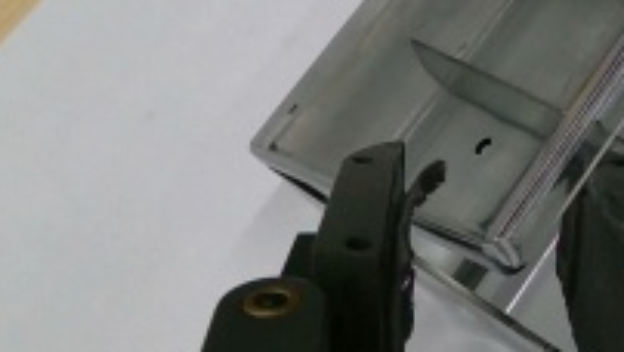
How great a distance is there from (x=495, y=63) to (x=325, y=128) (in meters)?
0.065

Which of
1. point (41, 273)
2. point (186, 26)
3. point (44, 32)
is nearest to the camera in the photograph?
point (41, 273)

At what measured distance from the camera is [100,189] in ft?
0.939

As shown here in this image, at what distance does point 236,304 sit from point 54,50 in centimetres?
29.2

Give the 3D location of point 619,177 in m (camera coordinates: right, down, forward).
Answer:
(0.044, 0.000, 0.091)

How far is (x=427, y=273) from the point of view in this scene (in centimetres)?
20.7

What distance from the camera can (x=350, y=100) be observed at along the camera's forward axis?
220 mm

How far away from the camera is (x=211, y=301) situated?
0.240 meters

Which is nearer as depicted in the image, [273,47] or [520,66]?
[520,66]

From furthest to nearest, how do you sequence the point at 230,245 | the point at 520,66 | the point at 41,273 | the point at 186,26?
the point at 186,26 > the point at 41,273 > the point at 230,245 > the point at 520,66

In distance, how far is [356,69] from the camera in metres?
0.213

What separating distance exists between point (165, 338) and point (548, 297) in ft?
0.431

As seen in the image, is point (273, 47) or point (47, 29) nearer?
point (273, 47)

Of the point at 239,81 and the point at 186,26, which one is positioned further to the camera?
the point at 186,26

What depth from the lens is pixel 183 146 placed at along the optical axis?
27.7 centimetres

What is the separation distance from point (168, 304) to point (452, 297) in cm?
10.3

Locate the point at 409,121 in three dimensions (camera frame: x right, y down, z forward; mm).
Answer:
(35, -19, 236)

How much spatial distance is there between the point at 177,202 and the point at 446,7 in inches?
4.85

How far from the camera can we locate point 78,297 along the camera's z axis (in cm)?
26.6

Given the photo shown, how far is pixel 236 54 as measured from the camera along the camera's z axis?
288mm

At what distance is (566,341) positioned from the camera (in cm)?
18.1

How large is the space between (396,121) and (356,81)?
2.9 cm

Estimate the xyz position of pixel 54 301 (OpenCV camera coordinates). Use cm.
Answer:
(-9.4, 4.7, 27.0)
